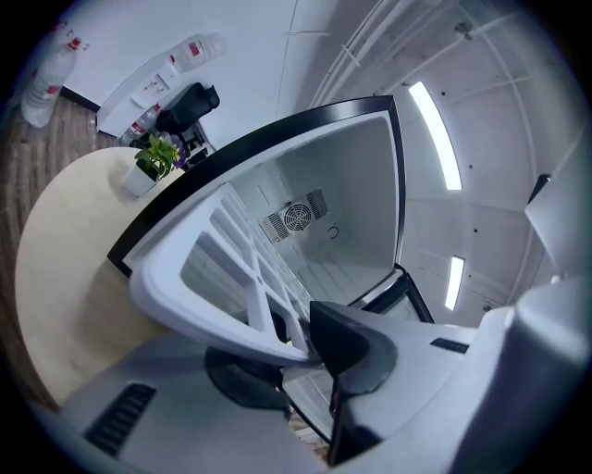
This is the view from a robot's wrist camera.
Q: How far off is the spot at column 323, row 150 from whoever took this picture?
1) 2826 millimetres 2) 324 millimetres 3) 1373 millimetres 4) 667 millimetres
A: 2)
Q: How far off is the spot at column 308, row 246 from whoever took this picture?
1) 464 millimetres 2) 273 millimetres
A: 1)
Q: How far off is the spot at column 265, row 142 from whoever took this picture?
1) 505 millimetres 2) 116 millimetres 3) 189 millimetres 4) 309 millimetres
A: 2)
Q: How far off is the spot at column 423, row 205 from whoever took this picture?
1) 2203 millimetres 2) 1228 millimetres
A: 1)
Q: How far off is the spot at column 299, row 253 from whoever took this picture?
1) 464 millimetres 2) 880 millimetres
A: 1)
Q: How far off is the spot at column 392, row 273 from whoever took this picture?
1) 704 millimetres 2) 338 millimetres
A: 2)
